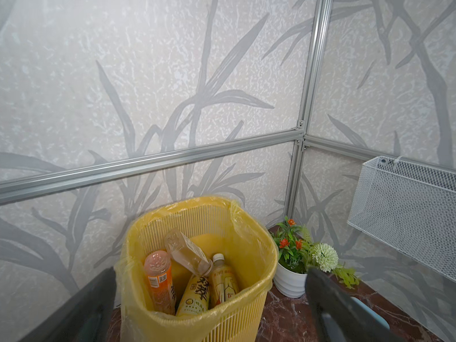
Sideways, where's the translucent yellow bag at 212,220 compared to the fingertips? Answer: Right by 10 mm.
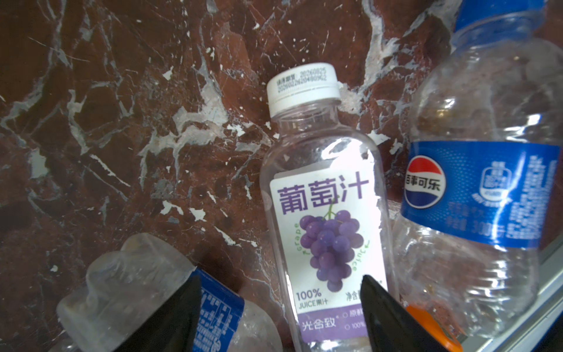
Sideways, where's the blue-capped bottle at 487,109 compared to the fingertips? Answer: Right by 93 mm.
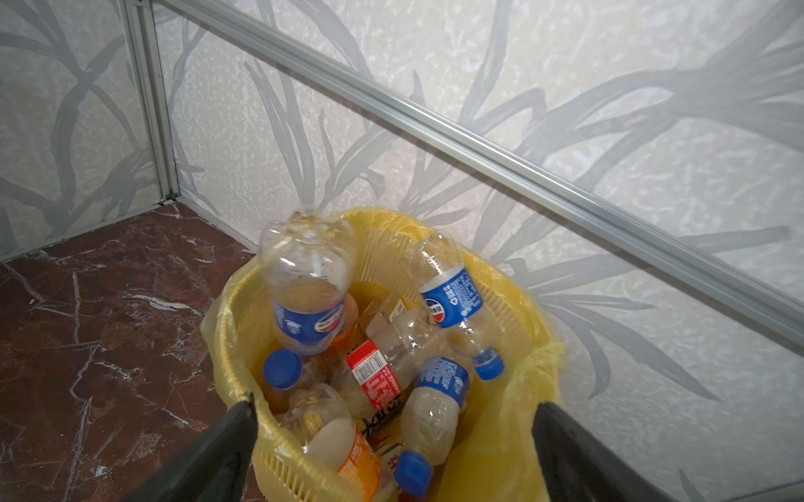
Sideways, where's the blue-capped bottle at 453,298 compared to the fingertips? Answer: Right by 65 mm.
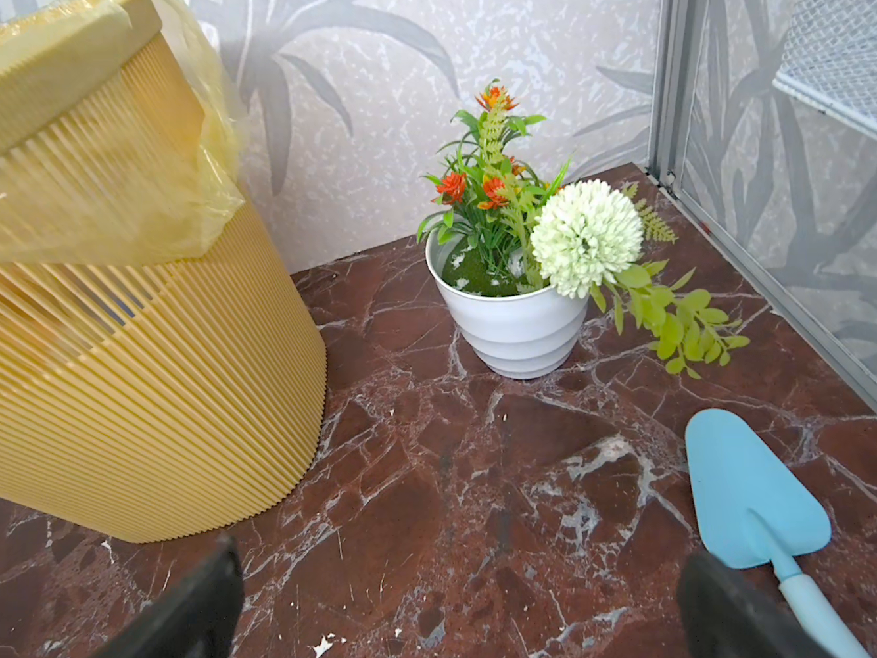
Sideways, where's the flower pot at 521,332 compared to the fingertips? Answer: Right by 51 mm.
